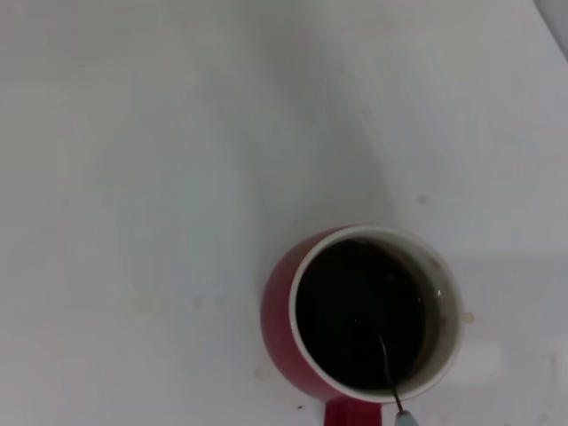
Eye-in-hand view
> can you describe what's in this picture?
a red mug with a pale inside and dark liquid in it sits on a whitish surface with a few small stains. a thin, shiny utensil-like handle pokes out over the rim near the mug's red handle. the rest of the surface is mostly empty.
> Depth of point (358, 141) from the viewer? In cm, please. No need to be exact. Leave out the unit.
34
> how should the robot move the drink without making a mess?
grip it firmly, keep it upright and move slowly so the liquid doesn't slosh out.
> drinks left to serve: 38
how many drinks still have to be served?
38 drinks
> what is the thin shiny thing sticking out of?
the red mug
> If you stretched a string from point (166, 322) straight to the red cup @ (282, 311), how long would it be? In cm, please. No need to be exact. Leave out the unit.
9
> How far does the camera sit from the red cup @ (282, 311)? In cm, please. No need to be exact. Leave out the unit.
24
